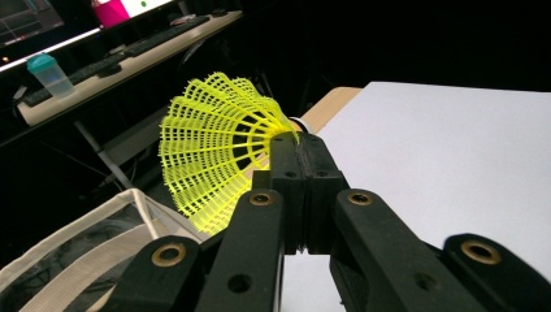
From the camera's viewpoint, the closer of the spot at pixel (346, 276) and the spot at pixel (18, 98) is the spot at pixel (346, 276).
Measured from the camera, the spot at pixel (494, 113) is 455 millimetres away.
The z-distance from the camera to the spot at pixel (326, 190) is 85 millimetres.
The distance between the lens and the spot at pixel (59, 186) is 1266 millimetres.
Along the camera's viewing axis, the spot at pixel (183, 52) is 1029 millimetres out.
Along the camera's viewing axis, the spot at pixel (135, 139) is 1511 millimetres out.
